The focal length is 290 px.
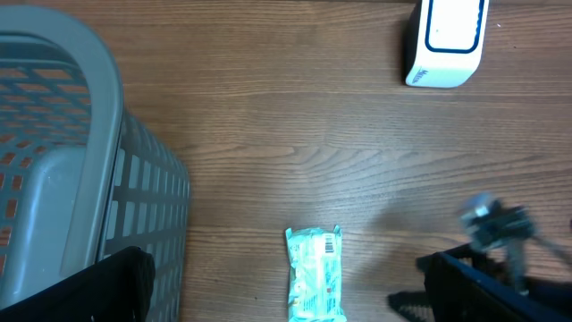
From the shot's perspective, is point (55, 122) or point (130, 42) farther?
point (130, 42)

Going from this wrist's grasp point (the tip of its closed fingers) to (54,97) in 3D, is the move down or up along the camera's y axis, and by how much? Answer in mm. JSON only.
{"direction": "up", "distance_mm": 92}

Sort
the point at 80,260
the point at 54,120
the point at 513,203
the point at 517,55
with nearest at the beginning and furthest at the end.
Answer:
the point at 80,260
the point at 54,120
the point at 513,203
the point at 517,55

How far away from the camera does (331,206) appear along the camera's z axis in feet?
1.388

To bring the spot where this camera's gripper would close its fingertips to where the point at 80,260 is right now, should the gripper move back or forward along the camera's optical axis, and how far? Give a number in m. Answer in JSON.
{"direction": "forward", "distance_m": 0.050}

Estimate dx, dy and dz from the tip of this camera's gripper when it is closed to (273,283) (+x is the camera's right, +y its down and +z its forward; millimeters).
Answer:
(-18, 136, 310)

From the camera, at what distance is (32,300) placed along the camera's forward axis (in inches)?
2.38

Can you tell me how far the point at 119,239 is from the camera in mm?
196

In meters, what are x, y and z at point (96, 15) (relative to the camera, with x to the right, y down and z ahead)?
(-0.324, -0.248, 0.487)

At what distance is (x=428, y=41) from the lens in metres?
0.393

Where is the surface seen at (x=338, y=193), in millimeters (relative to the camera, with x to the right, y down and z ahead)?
(74, 46, 426)

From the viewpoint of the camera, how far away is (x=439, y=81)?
432 millimetres

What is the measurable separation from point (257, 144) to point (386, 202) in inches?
8.22

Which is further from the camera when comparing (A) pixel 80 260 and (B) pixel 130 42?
(B) pixel 130 42

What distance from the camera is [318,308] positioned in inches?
14.59

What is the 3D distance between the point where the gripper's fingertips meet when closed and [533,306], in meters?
0.063

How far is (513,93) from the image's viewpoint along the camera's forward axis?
1.479 ft

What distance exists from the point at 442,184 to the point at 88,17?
0.633 meters

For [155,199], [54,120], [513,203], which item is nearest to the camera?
[155,199]

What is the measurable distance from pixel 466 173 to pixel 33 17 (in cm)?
50.1

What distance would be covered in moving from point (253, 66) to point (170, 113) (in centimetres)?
15.0

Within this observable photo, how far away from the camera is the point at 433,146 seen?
43.7cm

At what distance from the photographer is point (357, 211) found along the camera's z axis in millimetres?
421

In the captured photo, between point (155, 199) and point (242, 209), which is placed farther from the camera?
point (242, 209)

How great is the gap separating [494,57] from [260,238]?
466mm

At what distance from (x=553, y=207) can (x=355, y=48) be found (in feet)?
1.236

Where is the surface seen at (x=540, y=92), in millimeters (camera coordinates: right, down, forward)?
(397, -109, 450)
